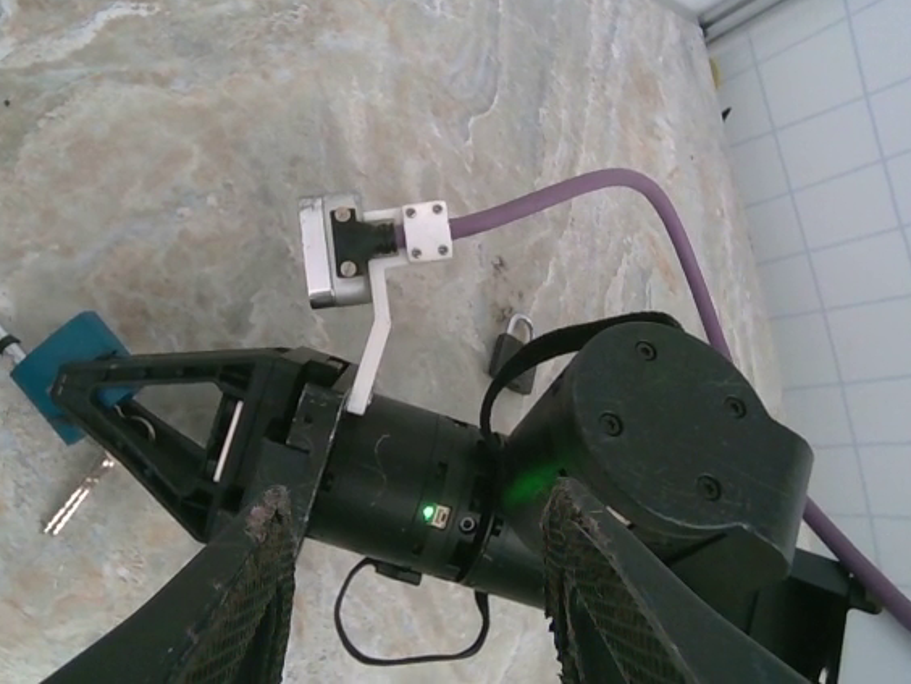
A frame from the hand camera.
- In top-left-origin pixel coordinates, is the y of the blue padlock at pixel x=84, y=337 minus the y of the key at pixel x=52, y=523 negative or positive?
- negative
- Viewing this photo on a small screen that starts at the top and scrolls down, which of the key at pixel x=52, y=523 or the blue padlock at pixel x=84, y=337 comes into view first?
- the blue padlock
